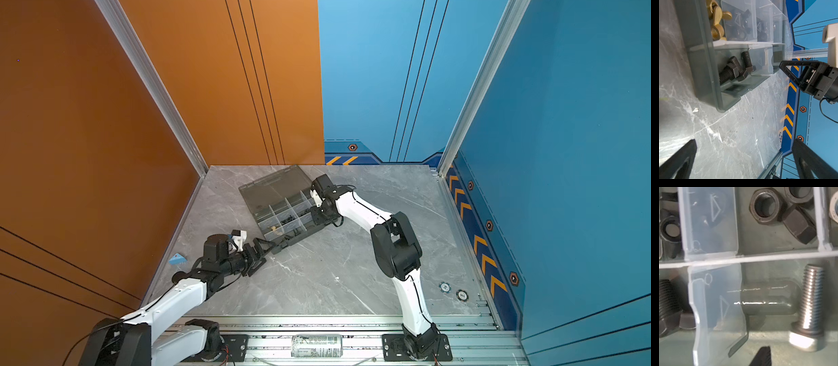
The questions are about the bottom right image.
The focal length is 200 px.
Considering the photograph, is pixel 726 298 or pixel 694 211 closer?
pixel 694 211

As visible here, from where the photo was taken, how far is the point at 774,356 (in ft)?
0.461

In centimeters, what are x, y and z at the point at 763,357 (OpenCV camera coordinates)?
(0.7, 3.1, 9.2)

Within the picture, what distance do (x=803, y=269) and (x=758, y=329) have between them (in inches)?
2.36

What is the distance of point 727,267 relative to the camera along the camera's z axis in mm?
153

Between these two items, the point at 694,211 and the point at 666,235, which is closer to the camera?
the point at 694,211

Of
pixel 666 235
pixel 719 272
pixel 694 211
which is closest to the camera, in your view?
pixel 694 211

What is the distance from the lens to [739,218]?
0.165 metres

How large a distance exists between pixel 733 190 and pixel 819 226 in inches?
3.80

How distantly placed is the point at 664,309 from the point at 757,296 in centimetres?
7.4

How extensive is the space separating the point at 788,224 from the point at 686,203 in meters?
0.058

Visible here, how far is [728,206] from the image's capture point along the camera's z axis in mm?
155

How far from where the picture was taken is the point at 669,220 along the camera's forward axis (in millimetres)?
181

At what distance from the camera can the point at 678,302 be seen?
7.79 inches

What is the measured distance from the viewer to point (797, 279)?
0.152 meters

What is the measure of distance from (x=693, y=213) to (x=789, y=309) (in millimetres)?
92

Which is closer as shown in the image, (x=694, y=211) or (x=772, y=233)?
(x=694, y=211)

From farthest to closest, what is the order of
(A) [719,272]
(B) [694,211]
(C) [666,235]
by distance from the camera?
(C) [666,235]
(A) [719,272]
(B) [694,211]

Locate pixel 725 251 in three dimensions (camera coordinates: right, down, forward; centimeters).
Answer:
(-1.5, -1.7, 15.2)

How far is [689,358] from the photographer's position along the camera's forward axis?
0.166 meters

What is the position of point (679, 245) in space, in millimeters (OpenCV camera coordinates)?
(-54, -26, 188)

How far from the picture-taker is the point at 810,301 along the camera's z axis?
0.138 meters
